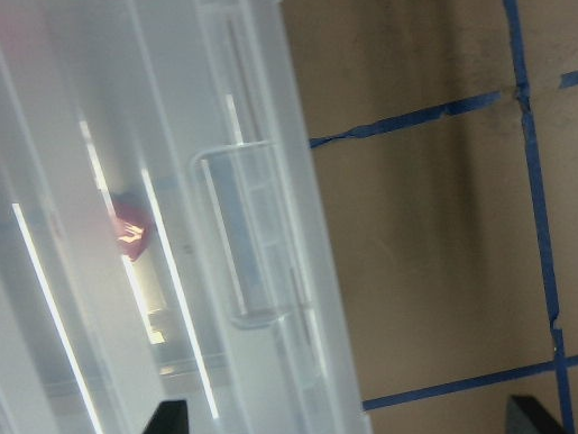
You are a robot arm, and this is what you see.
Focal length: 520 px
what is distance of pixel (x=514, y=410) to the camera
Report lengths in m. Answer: 0.136
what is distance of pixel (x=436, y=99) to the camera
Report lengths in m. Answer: 0.391
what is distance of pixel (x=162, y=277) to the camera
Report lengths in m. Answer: 0.416
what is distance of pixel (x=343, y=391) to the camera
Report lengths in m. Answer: 0.260
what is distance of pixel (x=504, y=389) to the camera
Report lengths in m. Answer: 0.453
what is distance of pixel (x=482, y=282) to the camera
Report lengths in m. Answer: 0.428
